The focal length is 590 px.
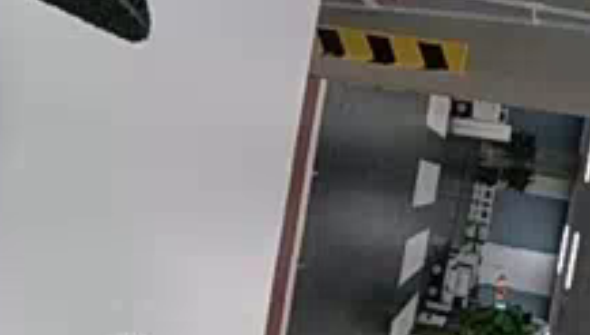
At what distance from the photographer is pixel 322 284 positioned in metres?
3.90

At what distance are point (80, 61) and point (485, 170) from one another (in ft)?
45.99

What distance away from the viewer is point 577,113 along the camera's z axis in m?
2.43

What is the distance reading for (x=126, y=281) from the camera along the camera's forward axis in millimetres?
385

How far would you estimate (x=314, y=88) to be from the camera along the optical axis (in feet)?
9.80

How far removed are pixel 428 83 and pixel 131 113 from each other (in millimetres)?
2148

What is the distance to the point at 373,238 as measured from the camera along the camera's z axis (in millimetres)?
5087

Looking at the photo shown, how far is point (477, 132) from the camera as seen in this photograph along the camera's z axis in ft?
28.54

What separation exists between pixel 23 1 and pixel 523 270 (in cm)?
1417.9

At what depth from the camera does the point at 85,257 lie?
34.8 centimetres

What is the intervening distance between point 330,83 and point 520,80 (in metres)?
1.56

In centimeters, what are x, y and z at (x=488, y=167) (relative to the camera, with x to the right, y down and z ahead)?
(458.2, -0.5, 1351.3)

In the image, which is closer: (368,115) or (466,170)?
(368,115)

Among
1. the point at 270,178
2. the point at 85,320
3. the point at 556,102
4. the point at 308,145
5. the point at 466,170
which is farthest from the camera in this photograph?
the point at 466,170

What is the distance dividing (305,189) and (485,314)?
267.26 inches

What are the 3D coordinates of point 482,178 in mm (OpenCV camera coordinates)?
(4467, 255, 13567)

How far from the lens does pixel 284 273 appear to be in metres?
3.17

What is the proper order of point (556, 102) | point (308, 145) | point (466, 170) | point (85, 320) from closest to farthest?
1. point (85, 320)
2. point (556, 102)
3. point (308, 145)
4. point (466, 170)

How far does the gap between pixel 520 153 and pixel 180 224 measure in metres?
13.86

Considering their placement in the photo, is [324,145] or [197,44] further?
[324,145]

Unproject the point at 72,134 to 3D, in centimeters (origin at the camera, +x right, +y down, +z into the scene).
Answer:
(-11.3, -1.7, 32.5)

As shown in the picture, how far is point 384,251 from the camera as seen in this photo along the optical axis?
557.3 centimetres

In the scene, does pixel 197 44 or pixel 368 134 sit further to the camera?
pixel 368 134
